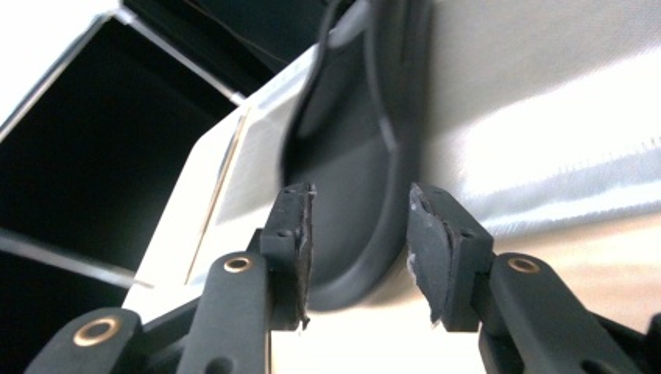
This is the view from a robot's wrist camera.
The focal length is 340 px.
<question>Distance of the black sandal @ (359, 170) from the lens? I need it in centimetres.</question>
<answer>~16.6 cm</answer>
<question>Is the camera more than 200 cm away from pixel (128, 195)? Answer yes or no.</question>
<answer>No</answer>
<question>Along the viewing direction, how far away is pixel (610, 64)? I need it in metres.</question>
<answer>~0.131 m</answer>
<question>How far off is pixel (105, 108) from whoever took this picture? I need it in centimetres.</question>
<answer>~118.5 cm</answer>
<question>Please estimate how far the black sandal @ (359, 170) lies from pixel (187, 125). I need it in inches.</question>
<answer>~55.0 in</answer>
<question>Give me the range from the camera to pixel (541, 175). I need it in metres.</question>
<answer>~0.129 m</answer>
